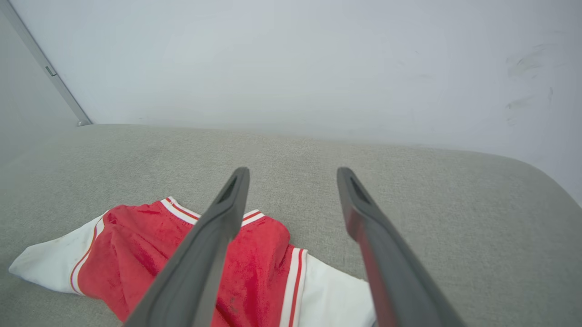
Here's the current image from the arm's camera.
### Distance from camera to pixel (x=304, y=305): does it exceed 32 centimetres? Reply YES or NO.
NO.

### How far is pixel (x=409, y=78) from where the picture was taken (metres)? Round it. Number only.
0.48

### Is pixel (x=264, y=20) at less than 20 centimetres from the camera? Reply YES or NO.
NO.

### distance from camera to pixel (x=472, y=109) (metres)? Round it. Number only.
0.48

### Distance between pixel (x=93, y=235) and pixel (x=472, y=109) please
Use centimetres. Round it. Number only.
72

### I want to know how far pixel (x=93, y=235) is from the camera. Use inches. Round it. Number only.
10

